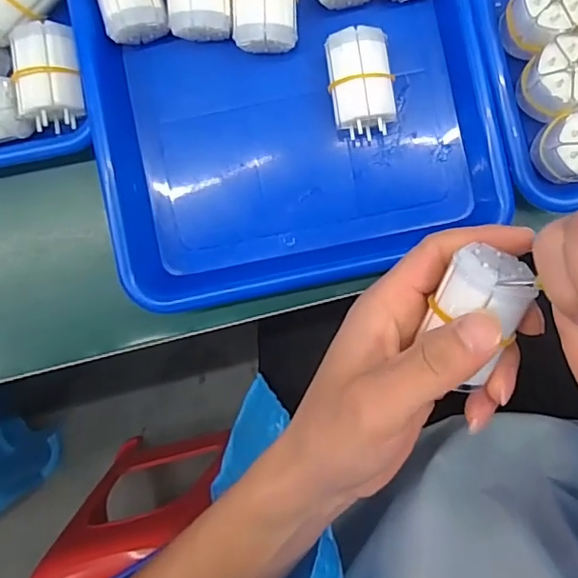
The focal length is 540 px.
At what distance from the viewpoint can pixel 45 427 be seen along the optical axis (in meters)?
1.19

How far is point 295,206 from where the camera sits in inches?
14.00

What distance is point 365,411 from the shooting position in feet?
0.73

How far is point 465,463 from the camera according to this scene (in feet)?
1.34

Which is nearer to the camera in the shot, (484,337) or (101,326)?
(484,337)

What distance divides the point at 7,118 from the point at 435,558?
363 mm

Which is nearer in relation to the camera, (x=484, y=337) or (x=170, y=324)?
(x=484, y=337)

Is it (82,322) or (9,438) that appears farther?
(9,438)

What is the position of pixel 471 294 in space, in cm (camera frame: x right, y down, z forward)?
(7.9, 0.2, 22.9)

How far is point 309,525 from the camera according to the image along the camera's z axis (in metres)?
0.29

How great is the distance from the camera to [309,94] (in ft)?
1.14

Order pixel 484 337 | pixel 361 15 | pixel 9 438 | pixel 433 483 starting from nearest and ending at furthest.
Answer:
pixel 484 337 → pixel 361 15 → pixel 433 483 → pixel 9 438

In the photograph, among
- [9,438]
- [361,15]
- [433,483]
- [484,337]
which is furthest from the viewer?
[9,438]

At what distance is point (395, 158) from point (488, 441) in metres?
0.24

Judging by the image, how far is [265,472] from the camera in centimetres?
27.7

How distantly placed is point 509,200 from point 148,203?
0.764 ft

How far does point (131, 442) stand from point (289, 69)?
0.99m

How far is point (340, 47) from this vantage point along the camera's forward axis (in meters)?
0.30

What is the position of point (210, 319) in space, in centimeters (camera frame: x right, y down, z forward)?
(-5.0, 1.7, 38.2)

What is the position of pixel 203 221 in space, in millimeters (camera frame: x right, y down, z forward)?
(-55, -47, 366)

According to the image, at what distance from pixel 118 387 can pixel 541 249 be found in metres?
1.34

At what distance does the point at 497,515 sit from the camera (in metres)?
0.37

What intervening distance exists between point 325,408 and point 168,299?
15.6 centimetres
